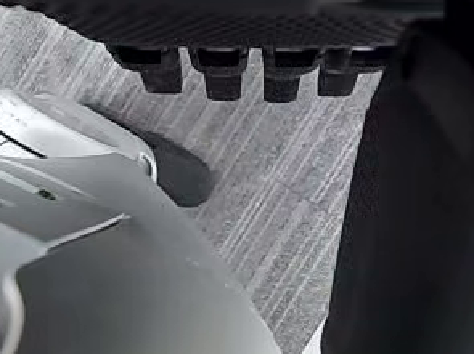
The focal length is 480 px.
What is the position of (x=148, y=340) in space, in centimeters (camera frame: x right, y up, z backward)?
(-1.5, -2.8, -8.2)

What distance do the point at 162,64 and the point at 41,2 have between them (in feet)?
0.20

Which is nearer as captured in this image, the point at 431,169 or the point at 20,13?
the point at 431,169

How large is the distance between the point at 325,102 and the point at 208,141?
15.9 cm

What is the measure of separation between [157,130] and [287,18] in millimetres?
537

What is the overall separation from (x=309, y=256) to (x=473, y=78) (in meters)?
0.60

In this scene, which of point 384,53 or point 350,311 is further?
point 384,53

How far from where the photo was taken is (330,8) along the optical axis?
64 mm

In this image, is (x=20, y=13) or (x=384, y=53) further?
(x=20, y=13)

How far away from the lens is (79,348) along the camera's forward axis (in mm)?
70

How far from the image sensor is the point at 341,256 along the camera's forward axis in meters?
0.08

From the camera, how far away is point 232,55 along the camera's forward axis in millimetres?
116

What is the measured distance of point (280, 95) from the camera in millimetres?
153

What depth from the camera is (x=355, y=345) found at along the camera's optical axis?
0.07 metres

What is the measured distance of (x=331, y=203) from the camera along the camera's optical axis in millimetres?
627

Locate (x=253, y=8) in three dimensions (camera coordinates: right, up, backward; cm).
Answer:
(0.2, 2.3, -6.3)

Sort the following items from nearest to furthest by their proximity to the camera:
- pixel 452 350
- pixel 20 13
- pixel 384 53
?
pixel 452 350 → pixel 384 53 → pixel 20 13

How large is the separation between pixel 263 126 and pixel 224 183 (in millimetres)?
88

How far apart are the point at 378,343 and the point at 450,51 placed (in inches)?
1.46

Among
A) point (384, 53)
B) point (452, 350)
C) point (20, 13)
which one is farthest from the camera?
point (20, 13)

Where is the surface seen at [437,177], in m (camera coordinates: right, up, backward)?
(0.022, 0.000, -0.051)

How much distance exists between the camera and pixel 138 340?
8.0 cm

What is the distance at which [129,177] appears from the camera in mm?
190
